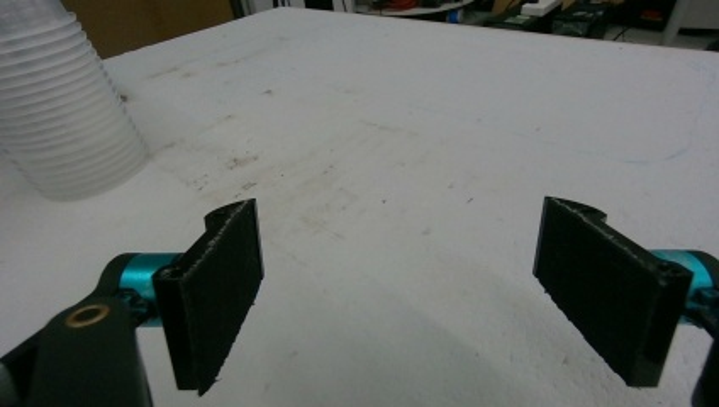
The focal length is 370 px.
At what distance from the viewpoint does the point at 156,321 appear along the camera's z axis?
2.64 inches

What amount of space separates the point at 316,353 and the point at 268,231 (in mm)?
73

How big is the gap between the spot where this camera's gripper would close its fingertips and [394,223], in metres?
0.070

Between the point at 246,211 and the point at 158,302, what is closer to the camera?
the point at 158,302

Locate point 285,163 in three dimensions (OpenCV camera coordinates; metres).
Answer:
(-0.046, -0.026, 0.234)

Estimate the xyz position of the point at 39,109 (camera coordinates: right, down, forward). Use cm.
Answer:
(-16.9, -5.0, 19.4)

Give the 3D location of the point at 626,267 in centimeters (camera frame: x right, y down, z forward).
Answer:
(5.0, 1.2, 6.8)

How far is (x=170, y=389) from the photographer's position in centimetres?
12.7

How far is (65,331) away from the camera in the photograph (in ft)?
0.172

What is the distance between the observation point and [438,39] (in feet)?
1.294

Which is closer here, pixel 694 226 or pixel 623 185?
pixel 694 226

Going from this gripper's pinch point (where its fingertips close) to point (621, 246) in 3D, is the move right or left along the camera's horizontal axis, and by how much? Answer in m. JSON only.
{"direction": "right", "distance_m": 0.041}

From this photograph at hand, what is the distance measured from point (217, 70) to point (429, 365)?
1.232ft

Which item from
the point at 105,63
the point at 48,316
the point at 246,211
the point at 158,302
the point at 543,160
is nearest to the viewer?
the point at 158,302

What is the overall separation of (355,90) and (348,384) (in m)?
0.244

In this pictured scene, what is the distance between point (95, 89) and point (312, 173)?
136mm

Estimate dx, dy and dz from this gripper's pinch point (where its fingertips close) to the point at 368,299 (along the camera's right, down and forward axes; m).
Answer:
(-0.005, 0.030, 0.037)

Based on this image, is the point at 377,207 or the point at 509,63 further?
the point at 509,63

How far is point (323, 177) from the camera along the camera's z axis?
218mm

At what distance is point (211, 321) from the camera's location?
71 mm

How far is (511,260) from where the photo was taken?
15.7cm

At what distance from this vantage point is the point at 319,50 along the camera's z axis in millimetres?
411

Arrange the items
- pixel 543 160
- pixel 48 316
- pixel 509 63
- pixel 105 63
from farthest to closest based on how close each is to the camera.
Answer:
pixel 105 63, pixel 509 63, pixel 543 160, pixel 48 316

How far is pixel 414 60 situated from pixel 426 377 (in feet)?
0.999

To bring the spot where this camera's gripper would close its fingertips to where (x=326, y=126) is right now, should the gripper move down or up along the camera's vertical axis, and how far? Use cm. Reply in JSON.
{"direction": "up", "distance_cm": 6.5}

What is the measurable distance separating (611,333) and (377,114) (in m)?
0.224

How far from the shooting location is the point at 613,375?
118 millimetres
